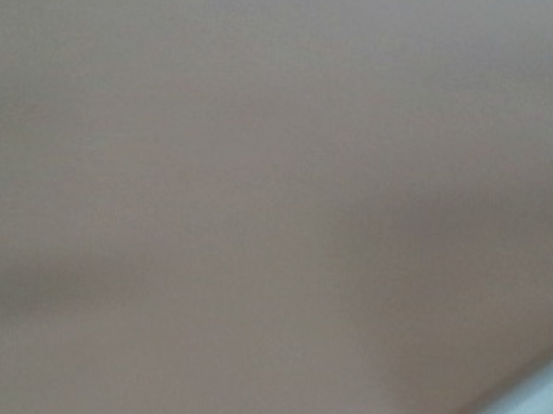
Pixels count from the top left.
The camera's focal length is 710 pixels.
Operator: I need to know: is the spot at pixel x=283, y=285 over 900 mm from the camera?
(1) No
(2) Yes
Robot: 1
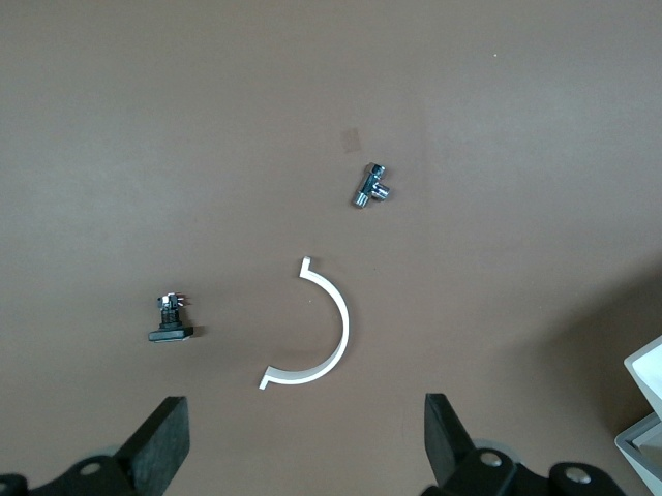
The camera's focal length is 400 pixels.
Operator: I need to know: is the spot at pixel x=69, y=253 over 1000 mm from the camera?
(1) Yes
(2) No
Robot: 2
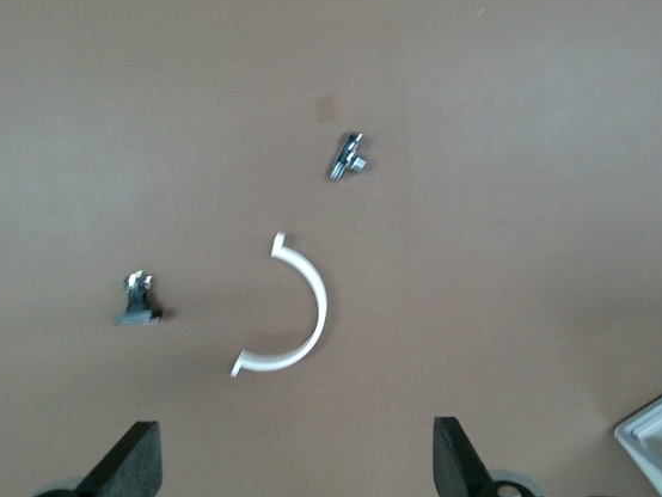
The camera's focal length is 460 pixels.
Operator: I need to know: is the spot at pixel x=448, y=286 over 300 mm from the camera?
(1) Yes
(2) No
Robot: 1
